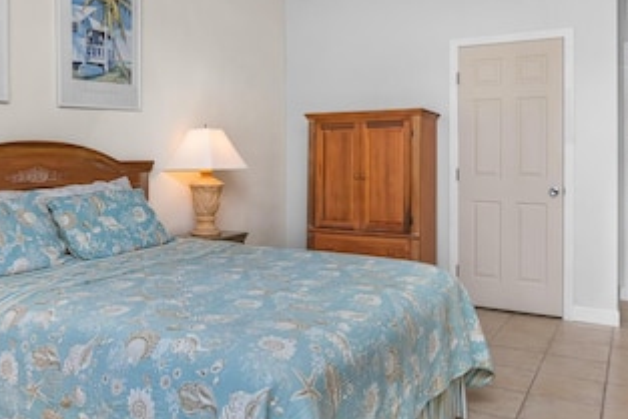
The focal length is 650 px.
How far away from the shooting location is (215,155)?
4225mm

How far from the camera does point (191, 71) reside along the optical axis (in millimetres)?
4478

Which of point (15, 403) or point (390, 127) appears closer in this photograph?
point (15, 403)

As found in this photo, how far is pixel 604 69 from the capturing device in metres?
4.67

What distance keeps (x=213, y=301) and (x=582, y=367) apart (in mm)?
2502

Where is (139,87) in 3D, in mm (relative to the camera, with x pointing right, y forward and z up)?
(-1106, 4022, 778)

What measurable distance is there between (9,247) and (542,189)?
3.73 meters

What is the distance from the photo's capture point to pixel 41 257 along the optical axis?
112 inches

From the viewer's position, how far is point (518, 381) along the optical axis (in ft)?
12.0

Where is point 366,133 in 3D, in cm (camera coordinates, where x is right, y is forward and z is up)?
(38, 484, 58)

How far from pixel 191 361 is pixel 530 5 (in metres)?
4.09

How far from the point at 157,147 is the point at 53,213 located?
1213 millimetres

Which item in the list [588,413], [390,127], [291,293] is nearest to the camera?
[291,293]

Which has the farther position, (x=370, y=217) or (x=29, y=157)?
(x=370, y=217)

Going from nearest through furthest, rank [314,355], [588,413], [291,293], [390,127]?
[314,355], [291,293], [588,413], [390,127]

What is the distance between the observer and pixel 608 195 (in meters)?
4.76

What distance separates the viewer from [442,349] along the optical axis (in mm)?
2752

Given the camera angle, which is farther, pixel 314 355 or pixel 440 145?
pixel 440 145

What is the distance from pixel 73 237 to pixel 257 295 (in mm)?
1131

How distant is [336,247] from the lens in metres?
4.94

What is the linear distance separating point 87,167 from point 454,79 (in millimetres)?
2942

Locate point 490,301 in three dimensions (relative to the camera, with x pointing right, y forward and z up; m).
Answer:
(1.35, 5.18, -0.69)

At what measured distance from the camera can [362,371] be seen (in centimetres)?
206
